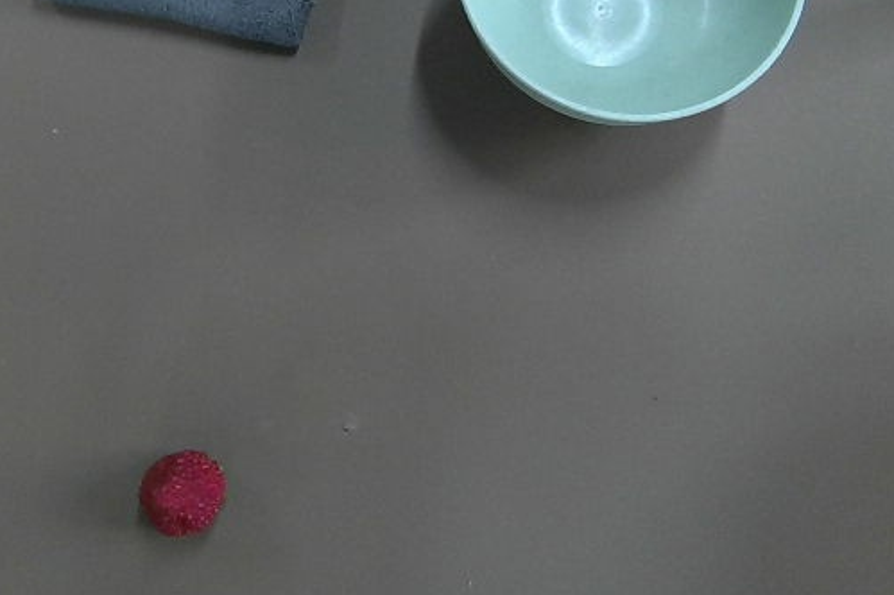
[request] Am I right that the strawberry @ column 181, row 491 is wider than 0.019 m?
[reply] yes
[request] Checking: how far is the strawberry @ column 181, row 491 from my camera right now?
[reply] Maybe 30.8 cm.
